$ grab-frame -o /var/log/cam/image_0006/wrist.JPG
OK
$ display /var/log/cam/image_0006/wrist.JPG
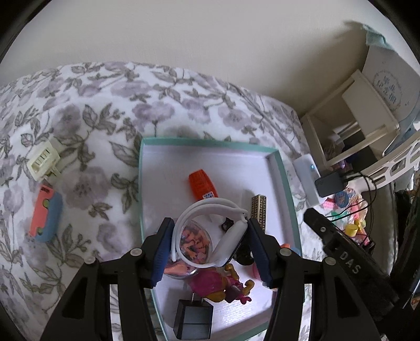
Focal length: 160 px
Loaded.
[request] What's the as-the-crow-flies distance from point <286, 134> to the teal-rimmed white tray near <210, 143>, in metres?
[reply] About 0.240 metres, straight-line.
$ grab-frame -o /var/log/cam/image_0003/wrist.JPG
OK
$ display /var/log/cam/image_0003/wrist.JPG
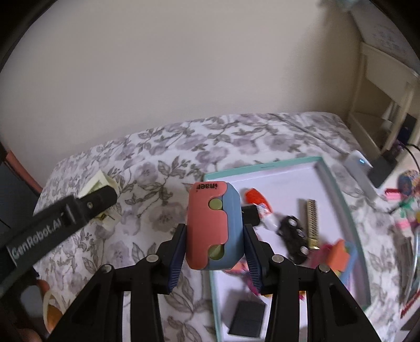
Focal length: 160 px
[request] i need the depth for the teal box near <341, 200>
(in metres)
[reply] The camera is 0.210 metres from the teal box near <341, 200>.
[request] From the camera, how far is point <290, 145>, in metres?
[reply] 0.324 metres, roughly.
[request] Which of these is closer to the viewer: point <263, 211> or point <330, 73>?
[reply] Point <263, 211> is the nearer one.
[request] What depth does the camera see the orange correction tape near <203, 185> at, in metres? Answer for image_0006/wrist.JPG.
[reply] Roughly 0.204 metres.
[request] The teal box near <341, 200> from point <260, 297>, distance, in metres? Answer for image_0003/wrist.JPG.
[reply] It comes to 0.202 metres.
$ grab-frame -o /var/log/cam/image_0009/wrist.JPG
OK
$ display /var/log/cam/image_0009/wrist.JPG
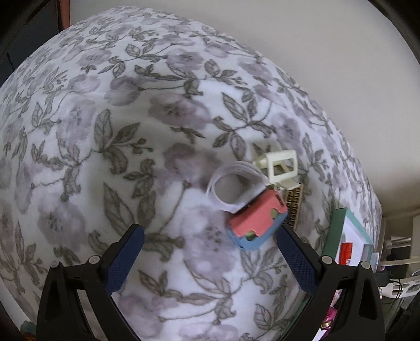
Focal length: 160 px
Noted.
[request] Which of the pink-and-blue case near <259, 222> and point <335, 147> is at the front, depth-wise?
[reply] The pink-and-blue case near <259, 222>, by the look of it.
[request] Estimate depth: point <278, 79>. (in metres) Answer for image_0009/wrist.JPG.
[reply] Approximately 0.265 metres.
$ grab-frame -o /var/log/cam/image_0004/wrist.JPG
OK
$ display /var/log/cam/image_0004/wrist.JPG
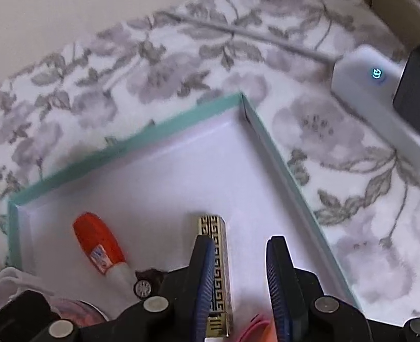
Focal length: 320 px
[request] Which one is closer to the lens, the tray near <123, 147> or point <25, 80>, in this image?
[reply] The tray near <123, 147> is nearer.
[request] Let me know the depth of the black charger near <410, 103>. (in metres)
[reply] Around 0.184 metres.
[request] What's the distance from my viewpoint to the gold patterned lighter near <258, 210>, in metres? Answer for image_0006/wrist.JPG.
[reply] I'd estimate 0.223 metres.
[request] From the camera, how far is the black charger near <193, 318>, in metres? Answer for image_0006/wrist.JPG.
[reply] Roughly 0.133 metres.
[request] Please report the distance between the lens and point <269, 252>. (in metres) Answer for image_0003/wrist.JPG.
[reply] I'd estimate 0.082 metres.
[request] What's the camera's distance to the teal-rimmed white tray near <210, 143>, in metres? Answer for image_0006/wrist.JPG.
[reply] 0.228 metres or so.
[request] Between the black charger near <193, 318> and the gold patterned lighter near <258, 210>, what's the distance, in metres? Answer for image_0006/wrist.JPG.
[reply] Around 0.172 metres, point to point.
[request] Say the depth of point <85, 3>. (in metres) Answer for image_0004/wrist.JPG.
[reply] Point <85, 3> sits about 0.345 metres away.
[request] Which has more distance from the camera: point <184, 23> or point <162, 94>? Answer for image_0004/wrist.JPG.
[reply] Point <184, 23>.
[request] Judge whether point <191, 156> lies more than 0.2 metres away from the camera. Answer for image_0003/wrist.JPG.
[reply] Yes.
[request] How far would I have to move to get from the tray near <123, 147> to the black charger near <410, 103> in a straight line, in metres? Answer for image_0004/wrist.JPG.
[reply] About 0.220 metres.
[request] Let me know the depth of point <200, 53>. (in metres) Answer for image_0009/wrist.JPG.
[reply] Point <200, 53> sits about 0.223 metres away.
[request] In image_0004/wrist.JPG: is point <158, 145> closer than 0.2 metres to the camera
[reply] No.
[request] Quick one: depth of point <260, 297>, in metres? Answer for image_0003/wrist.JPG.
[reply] Roughly 0.179 metres.
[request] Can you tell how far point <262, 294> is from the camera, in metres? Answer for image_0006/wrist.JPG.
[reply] I'd estimate 0.198 metres.
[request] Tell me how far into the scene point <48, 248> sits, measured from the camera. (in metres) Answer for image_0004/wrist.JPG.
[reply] Around 0.247 metres.
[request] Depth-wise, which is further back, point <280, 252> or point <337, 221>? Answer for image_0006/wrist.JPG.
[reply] I'd go with point <337, 221>.
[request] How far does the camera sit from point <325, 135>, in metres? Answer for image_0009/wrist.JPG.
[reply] Point <325, 135> sits about 0.265 metres away.
